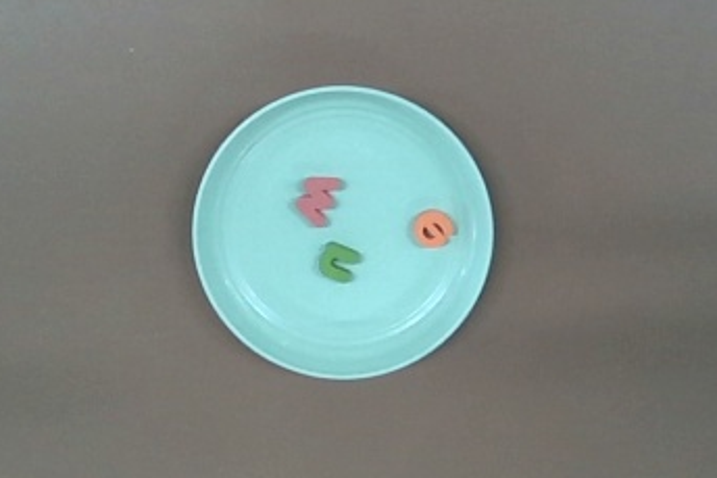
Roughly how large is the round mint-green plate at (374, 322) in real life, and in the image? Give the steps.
True size ≈ 19.9 cm
Opposite edges: (192, 232), (492, 232)
Size in pixels = 492 − 192 = 300 px
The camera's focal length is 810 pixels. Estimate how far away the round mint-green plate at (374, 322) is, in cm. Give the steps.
Depth = focal length × true size ÷ size in pixels = 810 × 19.9 ÷ 300 = 53.7 cm
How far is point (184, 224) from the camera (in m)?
0.56
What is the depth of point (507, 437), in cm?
59.1
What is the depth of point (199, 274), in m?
0.57
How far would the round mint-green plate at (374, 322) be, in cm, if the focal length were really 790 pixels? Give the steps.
Depth = focal length × true size ÷ size in pixels = 790 × 19.9 ÷ 300 = 52.4 cm
